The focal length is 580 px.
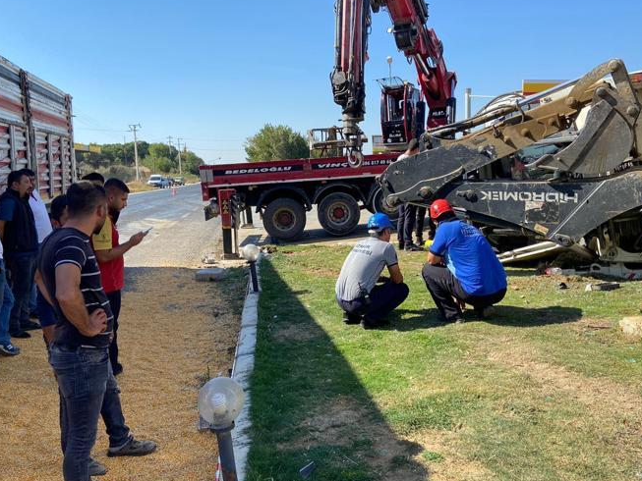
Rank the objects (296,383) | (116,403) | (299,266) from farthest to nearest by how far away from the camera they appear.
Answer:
(299,266) > (296,383) > (116,403)

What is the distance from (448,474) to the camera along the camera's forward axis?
3.06m

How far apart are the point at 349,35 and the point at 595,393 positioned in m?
8.09

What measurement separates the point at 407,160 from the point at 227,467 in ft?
19.9

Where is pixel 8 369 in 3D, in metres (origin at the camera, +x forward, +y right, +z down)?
(5.40, -2.84, 1.18)

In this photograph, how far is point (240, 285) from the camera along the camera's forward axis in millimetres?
8765

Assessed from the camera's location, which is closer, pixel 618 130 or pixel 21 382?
pixel 21 382

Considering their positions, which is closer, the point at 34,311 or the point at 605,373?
the point at 605,373

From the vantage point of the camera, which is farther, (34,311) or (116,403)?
(34,311)

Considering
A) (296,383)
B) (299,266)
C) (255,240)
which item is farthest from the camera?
(255,240)

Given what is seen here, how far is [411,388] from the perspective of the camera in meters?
4.19

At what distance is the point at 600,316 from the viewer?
560 cm

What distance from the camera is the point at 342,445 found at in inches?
137

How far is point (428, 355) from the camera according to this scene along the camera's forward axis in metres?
4.84

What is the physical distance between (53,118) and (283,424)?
8150 mm

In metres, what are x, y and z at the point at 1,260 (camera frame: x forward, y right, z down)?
(5.68, -3.06, 0.19)

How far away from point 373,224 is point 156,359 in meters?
2.48

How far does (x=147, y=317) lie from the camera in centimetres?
724

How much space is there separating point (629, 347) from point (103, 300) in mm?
3997

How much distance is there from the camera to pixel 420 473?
3.10 meters

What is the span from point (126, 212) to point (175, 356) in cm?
1946

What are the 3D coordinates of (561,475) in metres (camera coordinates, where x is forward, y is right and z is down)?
(2.92, 1.22, 1.20)

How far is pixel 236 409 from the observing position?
278 centimetres
